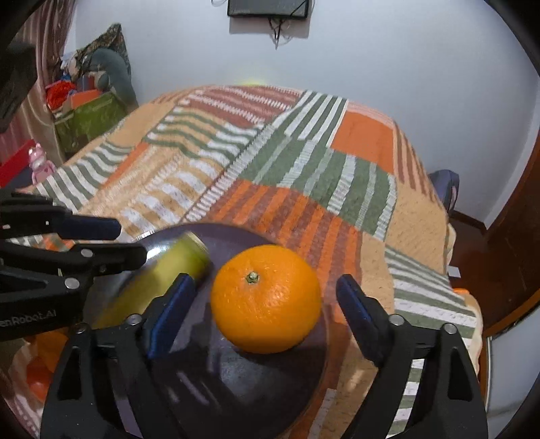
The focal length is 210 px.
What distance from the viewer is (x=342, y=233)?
22.3 cm

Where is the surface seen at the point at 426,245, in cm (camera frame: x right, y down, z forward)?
(22.9, 3.0, 22.8)

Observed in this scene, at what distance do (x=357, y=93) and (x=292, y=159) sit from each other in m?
0.956

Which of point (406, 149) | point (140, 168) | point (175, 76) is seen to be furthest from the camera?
point (175, 76)

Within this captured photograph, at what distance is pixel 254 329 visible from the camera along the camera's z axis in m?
0.097

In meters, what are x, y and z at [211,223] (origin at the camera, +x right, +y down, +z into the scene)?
(-0.048, -0.001, 0.185)

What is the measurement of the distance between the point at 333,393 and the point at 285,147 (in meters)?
0.298

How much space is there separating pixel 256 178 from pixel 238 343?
194mm

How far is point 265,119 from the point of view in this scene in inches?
13.25

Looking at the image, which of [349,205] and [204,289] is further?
[349,205]

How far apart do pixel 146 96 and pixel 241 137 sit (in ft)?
4.441

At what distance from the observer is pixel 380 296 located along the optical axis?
15.2 centimetres

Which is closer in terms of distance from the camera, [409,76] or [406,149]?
[406,149]

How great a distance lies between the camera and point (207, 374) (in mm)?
109

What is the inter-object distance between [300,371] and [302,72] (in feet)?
3.843

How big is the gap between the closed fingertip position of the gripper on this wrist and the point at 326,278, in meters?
0.068

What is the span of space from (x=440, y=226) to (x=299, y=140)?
10.58 inches

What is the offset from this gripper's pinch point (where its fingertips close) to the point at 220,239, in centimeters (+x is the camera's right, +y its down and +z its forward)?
(-3.8, -2.3, 4.6)

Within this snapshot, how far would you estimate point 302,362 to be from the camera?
0.363 ft

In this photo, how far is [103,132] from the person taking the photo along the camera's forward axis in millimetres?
987

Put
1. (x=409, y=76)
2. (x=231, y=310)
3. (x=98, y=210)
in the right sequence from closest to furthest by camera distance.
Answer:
1. (x=231, y=310)
2. (x=98, y=210)
3. (x=409, y=76)

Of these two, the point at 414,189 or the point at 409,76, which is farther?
the point at 409,76

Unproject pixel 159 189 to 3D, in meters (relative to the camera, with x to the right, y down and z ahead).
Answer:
(-0.117, -0.038, 0.212)

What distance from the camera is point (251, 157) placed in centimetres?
27.6

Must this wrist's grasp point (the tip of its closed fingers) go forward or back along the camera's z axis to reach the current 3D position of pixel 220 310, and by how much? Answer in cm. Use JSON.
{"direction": "back", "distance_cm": 2.1}

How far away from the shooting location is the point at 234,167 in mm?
260

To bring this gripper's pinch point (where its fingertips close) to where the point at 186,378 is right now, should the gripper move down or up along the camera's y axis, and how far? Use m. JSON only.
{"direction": "down", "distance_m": 0.068}
